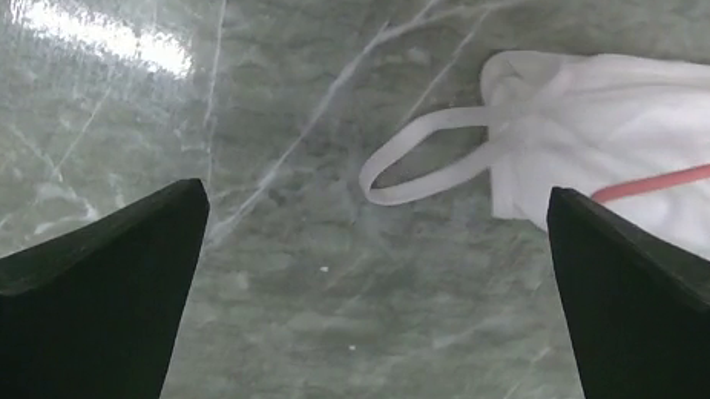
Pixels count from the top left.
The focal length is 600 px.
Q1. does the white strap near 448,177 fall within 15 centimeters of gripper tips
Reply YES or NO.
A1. YES

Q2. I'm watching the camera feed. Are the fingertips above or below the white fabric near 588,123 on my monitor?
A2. below

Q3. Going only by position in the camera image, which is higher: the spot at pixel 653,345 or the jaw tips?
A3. the jaw tips

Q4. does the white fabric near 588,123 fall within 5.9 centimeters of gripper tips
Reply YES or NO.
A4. NO

